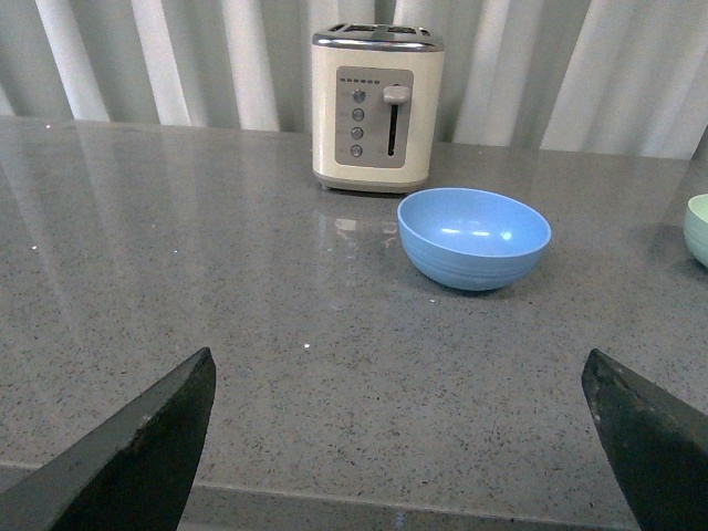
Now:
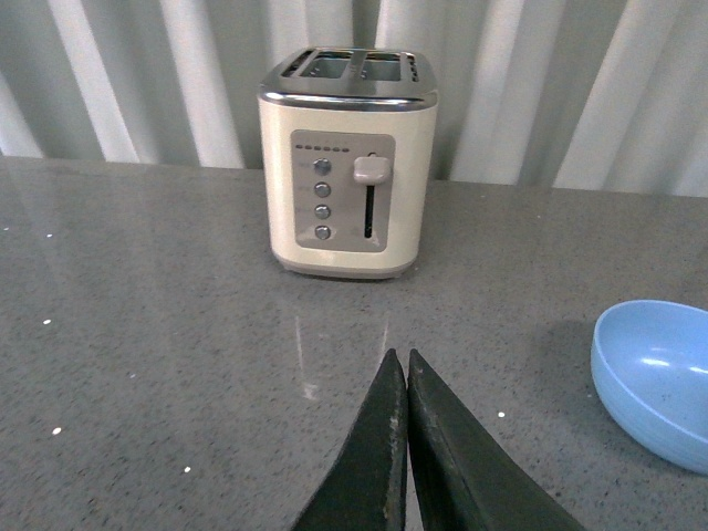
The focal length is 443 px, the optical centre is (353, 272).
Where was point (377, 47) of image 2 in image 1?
[395, 24]
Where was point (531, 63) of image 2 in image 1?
[520, 41]
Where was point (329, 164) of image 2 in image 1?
[364, 93]
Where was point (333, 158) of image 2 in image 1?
[367, 89]
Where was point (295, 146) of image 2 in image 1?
[340, 79]
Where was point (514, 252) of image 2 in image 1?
[505, 186]
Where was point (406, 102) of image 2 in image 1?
[422, 46]
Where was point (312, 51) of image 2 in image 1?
[344, 25]
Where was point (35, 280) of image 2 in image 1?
[127, 192]
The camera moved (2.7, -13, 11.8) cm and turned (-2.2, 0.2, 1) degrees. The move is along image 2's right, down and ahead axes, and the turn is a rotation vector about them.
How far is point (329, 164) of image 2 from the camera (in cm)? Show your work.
Match in image 1: (364, 93)
Lens distortion: small
Corrected for the turn = (364, 93) rotated by (2.2, -0.2, -1) degrees = (359, 73)
Shift in y = 73 - 164 = -91 px
Pixels from centre = 73 - 272 = -199 px
Depth = (focal length * move down - pixels from centre * move ahead) / shift = (443 * (-13) - (-199) * 11.8) / (-91) = (-5759 - (-2348.2)) / (-91) = -3410.8 / (-91) = 37.5 cm
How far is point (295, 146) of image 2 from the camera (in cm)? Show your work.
Match in image 1: (340, 79)
Lens distortion: small
Corrected for the turn = (340, 79) rotated by (2.2, -0.2, -1) degrees = (335, 59)
Shift in y = 59 - 146 = -87 px
Pixels from centre = 59 - 272 = -213 px
Depth = (focal length * move down - pixels from centre * move ahead) / shift = (443 * (-13) - (-213) * 11.8) / (-87) = (-5759 - (-2513.4)) / (-87) = -3245.6 / (-87) = 37.3 cm
